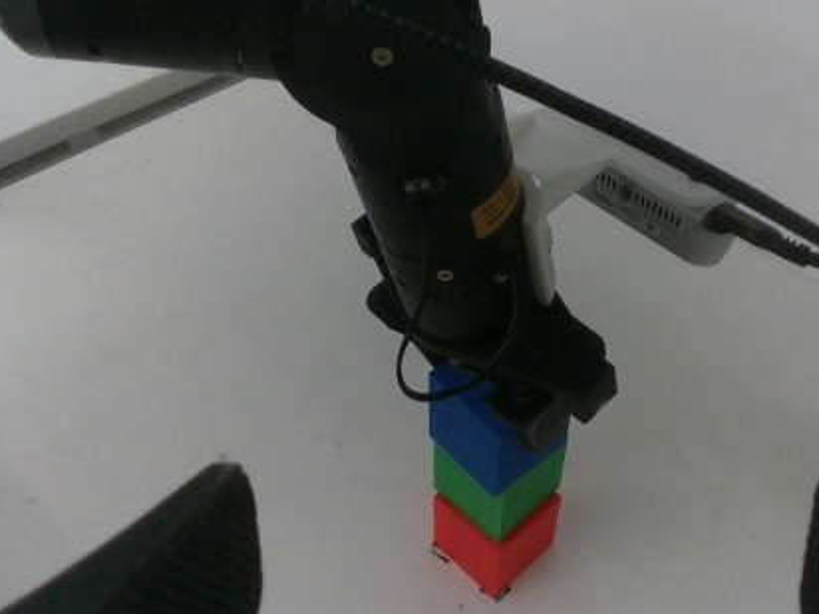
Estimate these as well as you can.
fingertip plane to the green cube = 278 mm
